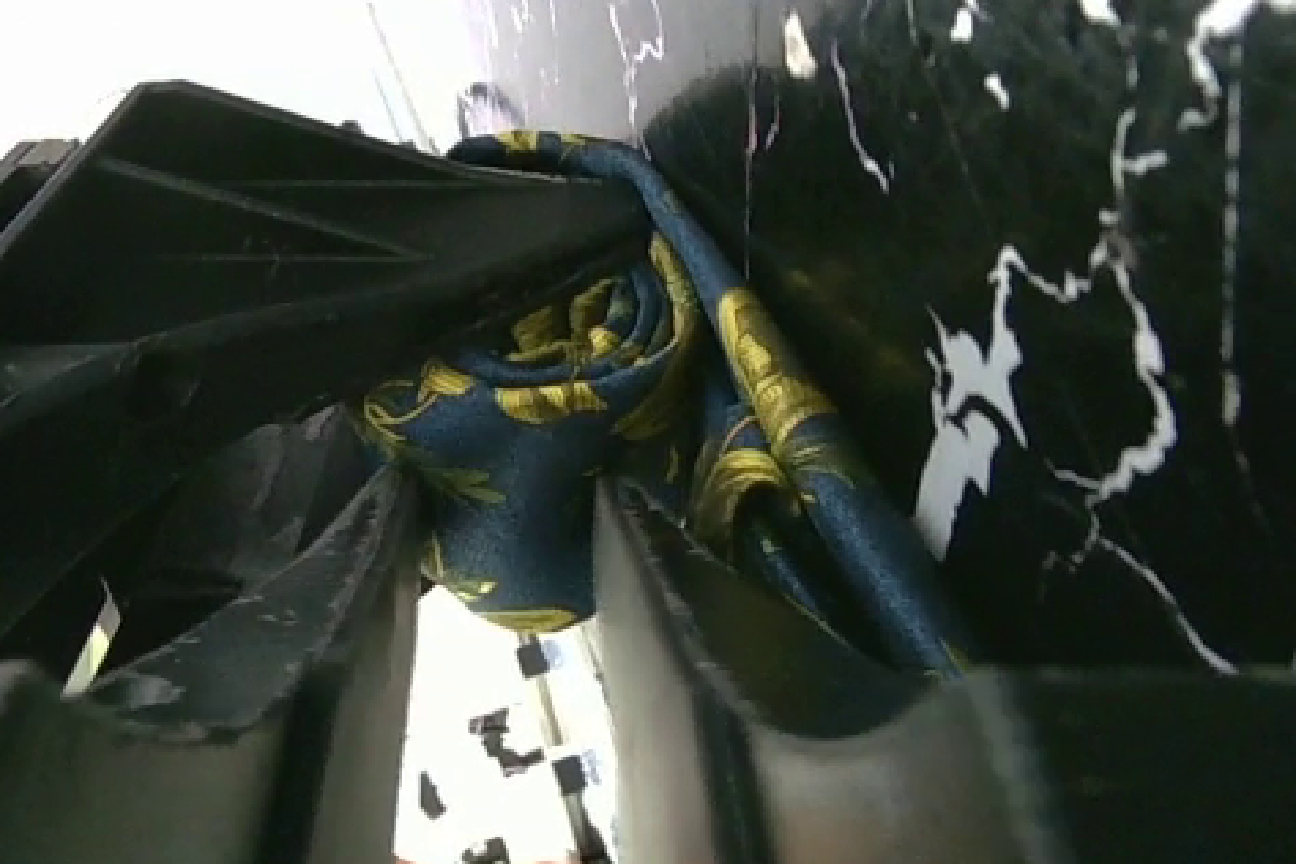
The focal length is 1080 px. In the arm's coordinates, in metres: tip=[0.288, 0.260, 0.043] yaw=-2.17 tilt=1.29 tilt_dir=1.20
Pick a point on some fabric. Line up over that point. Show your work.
Fabric: at (663, 384)
Going straight down, the gripper lands at: (506, 481)
Gap right in the image ~ -0.001 m
Gap up in the image ~ 0.016 m
Image right, in the arm's axes = (cos(yaw), sin(yaw)) = (cos(-2.17), sin(-2.17)) = (-0.564, -0.826)
Image up, in the arm's axes = (-sin(yaw), cos(yaw)) = (0.826, -0.564)
Move = gap right * image right + gap up * image up = -0.001 * (-0.564, -0.826) + 0.016 * (0.826, -0.564) = (0.014, -0.008) m
Target = tip + move = (0.288, 0.260) + (0.014, -0.008) = (0.302, 0.252) m
Distance to move = sqrt(0.014**2 + (-0.008)**2) = 0.016 m
Lined up before moving (within 0.02 m)? 0.016 < 0.02, so yes
